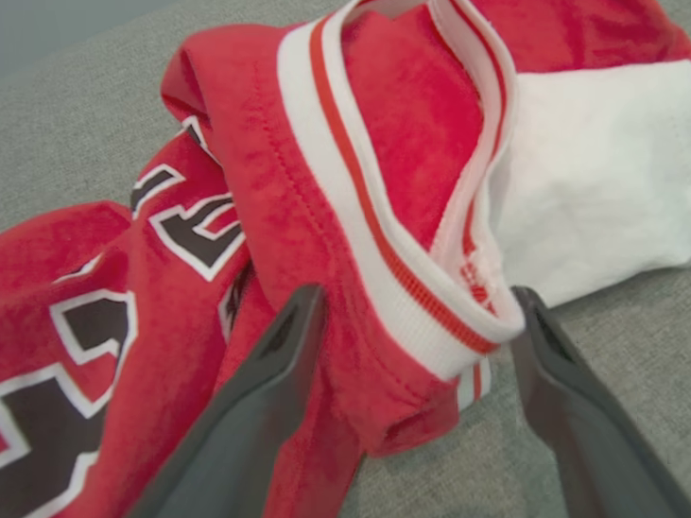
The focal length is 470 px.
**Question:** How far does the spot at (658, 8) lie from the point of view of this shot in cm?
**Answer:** 13.0

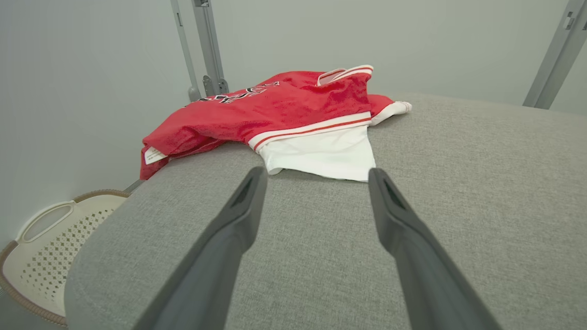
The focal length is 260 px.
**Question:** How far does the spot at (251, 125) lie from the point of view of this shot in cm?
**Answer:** 31.1

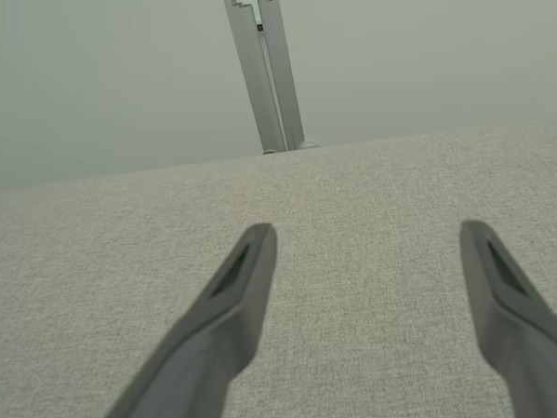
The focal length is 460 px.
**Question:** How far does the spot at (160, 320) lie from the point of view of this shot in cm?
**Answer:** 28.7

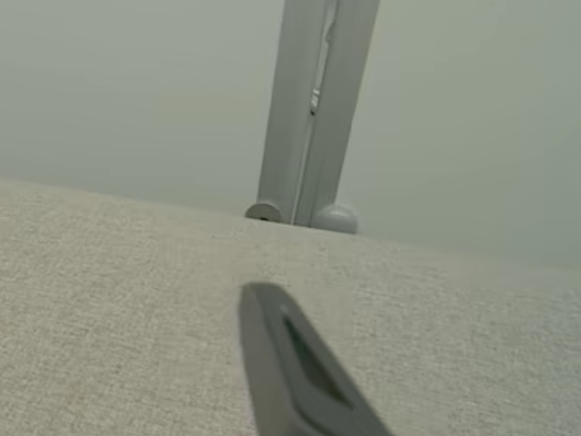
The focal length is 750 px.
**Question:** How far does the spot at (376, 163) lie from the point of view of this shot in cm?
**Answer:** 73.9

